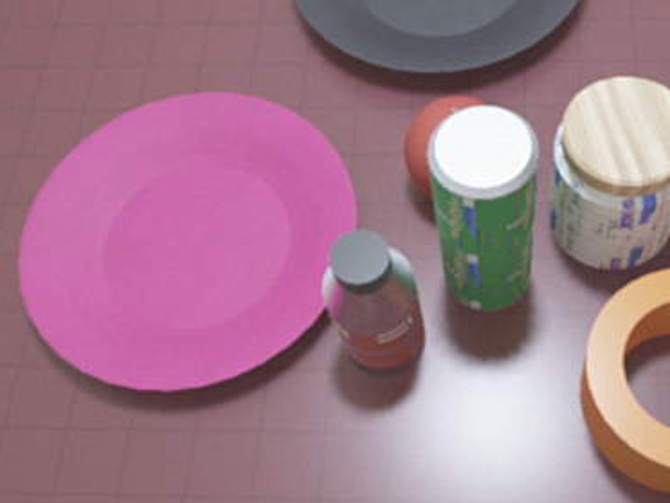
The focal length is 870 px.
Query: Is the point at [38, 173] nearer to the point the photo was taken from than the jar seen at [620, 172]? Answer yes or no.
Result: No.
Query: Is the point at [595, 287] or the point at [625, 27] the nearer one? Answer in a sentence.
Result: Checking the point at [595, 287] against the point at [625, 27], the one with less depth is the point at [595, 287].
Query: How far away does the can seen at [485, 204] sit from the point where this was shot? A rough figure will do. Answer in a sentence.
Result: The scene depth at the can seen at [485, 204] is 0.41 m.
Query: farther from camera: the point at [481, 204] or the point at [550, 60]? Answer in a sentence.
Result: Of the two, the point at [481, 204] and the point at [550, 60], the farther is the point at [550, 60].
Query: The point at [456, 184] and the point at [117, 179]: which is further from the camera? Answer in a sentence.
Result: From the camera's viewpoint, the farther of the point at [456, 184] and the point at [117, 179] is the point at [117, 179].
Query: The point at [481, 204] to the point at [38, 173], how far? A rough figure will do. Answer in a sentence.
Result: Measured in 3D, the distance from the point at [481, 204] to the point at [38, 173] is 0.34 m.
